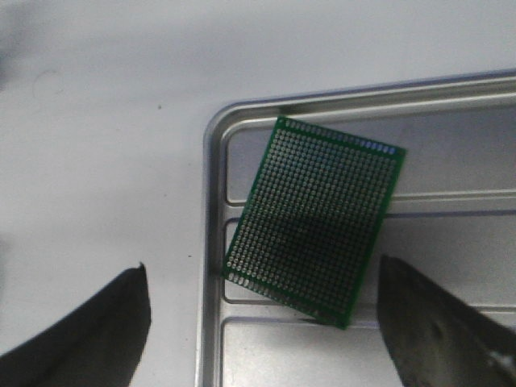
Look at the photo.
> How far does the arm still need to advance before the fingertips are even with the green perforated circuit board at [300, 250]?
It's 5.7 centimetres.
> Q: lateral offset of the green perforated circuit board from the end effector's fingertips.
Should be 1.6 centimetres right.
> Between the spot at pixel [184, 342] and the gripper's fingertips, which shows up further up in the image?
The gripper's fingertips are further up in the image.
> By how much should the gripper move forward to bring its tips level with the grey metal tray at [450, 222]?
Looks like 5.2 centimetres.
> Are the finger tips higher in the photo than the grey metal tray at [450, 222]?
No.
